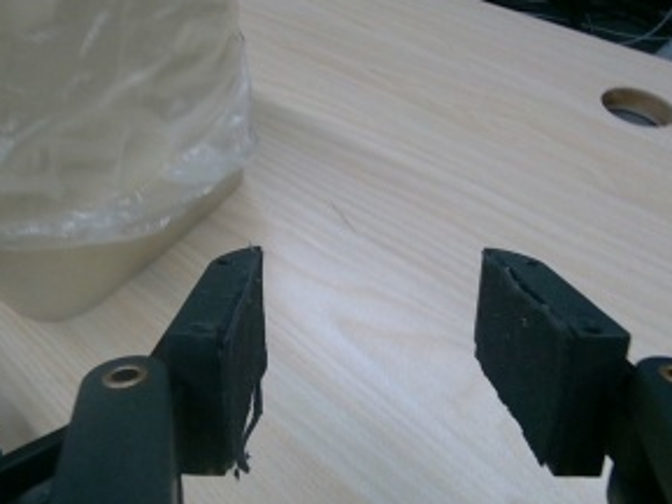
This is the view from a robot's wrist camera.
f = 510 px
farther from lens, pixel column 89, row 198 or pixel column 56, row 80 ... pixel column 89, row 198
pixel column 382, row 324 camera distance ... 22.5 centimeters
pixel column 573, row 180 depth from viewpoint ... 29.7 centimeters
